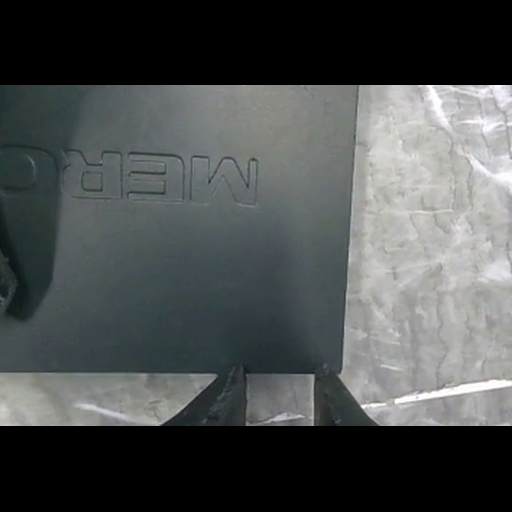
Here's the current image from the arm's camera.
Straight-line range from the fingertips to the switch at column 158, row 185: 5.8 cm.
